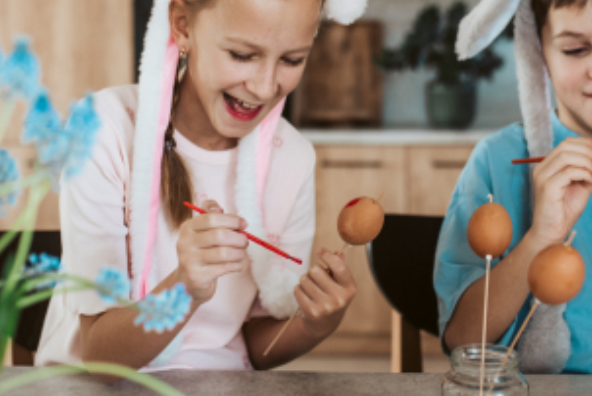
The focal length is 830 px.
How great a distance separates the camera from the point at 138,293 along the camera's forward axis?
131 cm

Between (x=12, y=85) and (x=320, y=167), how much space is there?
111 inches

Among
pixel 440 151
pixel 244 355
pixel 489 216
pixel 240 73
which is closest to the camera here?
pixel 489 216

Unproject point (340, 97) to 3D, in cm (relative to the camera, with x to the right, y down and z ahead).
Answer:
(21, -48, 387)

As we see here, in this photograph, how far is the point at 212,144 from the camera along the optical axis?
143 centimetres

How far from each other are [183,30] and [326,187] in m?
2.16

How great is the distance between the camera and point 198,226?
100 centimetres

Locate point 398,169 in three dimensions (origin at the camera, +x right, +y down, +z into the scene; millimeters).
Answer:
(424, -118, 3389)

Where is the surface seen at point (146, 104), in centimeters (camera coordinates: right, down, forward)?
(-22, -14, 126)

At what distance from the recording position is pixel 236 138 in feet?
4.77

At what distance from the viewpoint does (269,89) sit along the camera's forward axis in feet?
3.96

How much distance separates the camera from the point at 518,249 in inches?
46.5

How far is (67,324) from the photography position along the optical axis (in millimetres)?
1397

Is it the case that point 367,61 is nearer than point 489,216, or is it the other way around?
point 489,216

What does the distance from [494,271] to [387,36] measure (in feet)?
9.25

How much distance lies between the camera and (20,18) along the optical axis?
349cm

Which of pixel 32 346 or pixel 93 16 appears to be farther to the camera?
pixel 93 16

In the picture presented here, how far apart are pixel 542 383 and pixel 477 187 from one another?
16.9 inches

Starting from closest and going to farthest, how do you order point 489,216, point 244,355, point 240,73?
1. point 489,216
2. point 240,73
3. point 244,355

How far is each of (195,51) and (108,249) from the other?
1.07 feet

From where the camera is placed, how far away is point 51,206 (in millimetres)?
3321

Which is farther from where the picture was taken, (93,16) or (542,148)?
(93,16)

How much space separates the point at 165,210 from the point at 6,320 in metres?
0.78
